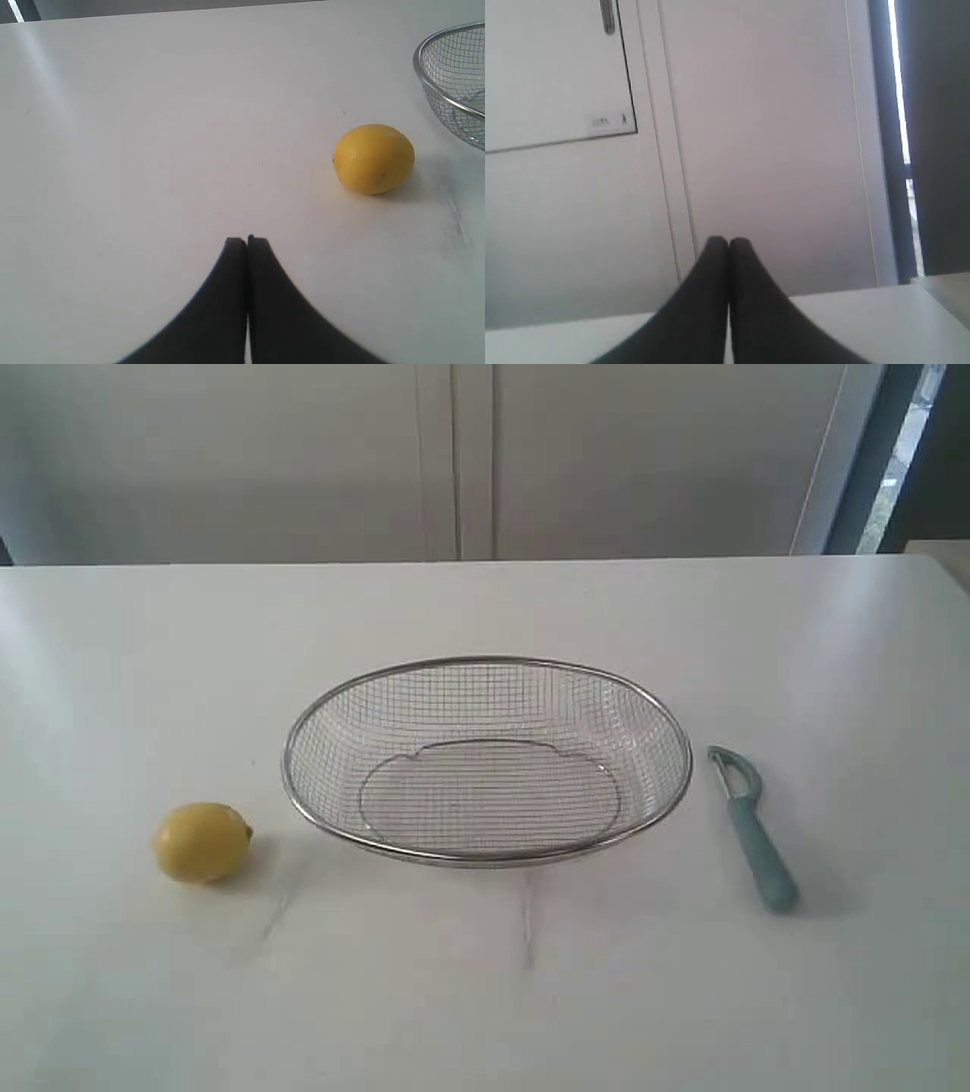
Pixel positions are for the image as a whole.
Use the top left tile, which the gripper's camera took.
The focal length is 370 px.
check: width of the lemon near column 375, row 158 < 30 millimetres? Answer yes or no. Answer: No.
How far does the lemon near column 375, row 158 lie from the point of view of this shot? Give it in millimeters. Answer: 274
